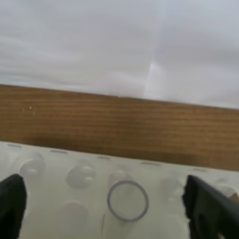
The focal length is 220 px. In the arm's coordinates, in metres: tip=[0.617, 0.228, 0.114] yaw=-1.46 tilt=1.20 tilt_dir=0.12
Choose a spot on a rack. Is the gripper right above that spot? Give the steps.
Rack: at (58, 176)
Spot straight below the gripper: (105, 211)
Error right in the picture ≈ -0.029 m
Error up in the picture ≈ 0.019 m
Picture right, in the arm's axes = (cos(yaw), sin(yaw)) = (cos(-1.46), sin(-1.46)) = (0.111, -0.994)
Picture up, in the arm's axes = (-sin(yaw), cos(yaw)) = (0.994, 0.111)
Move = error right · picture right + error up · picture up = -0.029 · (0.111, -0.994) + 0.019 · (0.994, 0.111) = (0.016, 0.031) m
New position = tip + move = (0.617, 0.228) + (0.016, 0.031) = (0.633, 0.259) m
Length of the move = √(0.016² + 0.031²) = 0.035 m
Lined up (within 0.02 m)? 0.035 ≥ 0.02, so no
